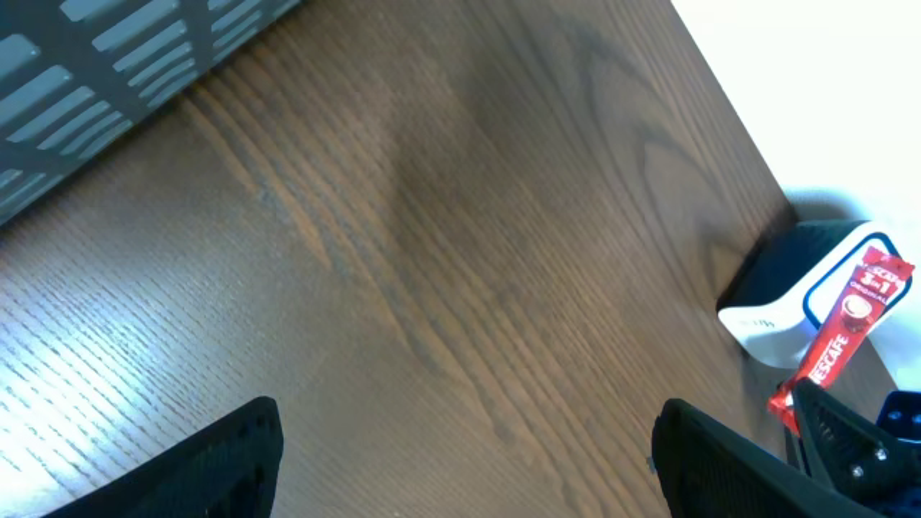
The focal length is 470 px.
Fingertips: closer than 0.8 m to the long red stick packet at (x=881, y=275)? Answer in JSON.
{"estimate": true}
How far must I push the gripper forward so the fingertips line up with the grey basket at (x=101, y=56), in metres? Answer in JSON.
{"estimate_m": 0.075}
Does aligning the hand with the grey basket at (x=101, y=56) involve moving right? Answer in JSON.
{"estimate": false}
